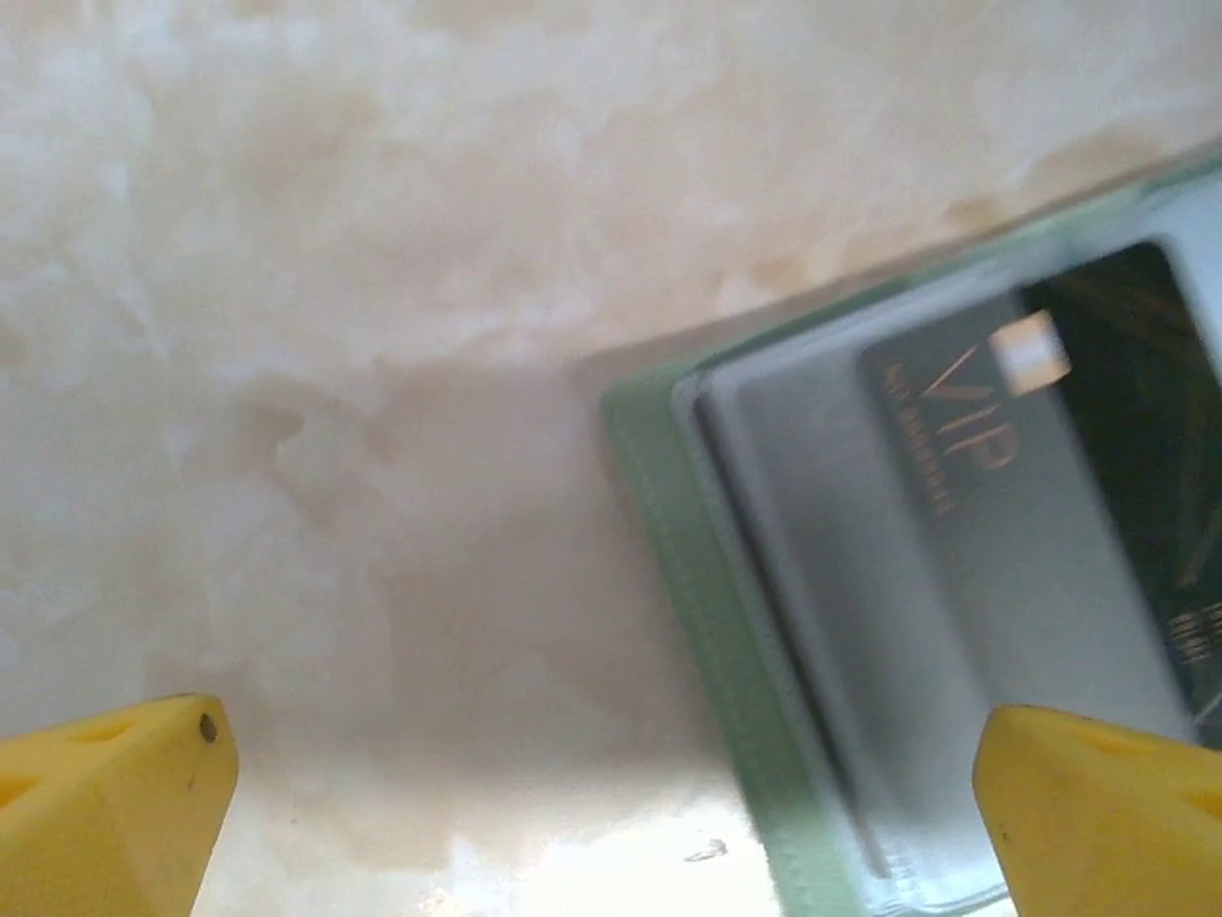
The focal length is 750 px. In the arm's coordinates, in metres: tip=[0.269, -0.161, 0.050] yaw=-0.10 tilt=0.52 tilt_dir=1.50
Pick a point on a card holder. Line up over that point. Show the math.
Card holder: pixel (716, 593)
Where the gripper would land: (607, 672)
Gap right in the image: about 0.019 m
Gap up in the image: about 0.015 m
Image right, in the arm's axes = (cos(yaw), sin(yaw)) = (cos(-0.10), sin(-0.10)) = (0.995, -0.100)
Image up, in the arm's axes = (-sin(yaw), cos(yaw)) = (0.100, 0.995)
Move = gap right * image right + gap up * image up = 0.019 * (0.995, -0.100) + 0.015 * (0.100, 0.995) = (0.020, 0.013) m
Target = tip + move = (0.269, -0.161) + (0.020, 0.013) = (0.289, -0.148) m
Length of the move = sqrt(0.020^2 + 0.013^2) = 0.024 m
Lined up before the move (within 0.02 m)? 0.024 >= 0.02, so no
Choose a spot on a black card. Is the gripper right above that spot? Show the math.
Black card: pixel (1127, 383)
Where the gripper would land: (607, 672)
Gap right in the image: about 0.083 m
Gap up in the image: about 0.050 m
Image right, in the arm's axes = (cos(yaw), sin(yaw)) = (cos(-0.10), sin(-0.10)) = (0.995, -0.100)
Image up, in the arm's axes = (-sin(yaw), cos(yaw)) = (0.100, 0.995)
Move = gap right * image right + gap up * image up = 0.083 * (0.995, -0.100) + 0.050 * (0.100, 0.995) = (0.088, 0.041) m
Target = tip + move = (0.269, -0.161) + (0.088, 0.041) = (0.357, -0.120) m
Length of the move = sqrt(0.088^2 + 0.041^2) = 0.097 m
Lined up (within 0.02 m)? 0.097 >= 0.02, so no
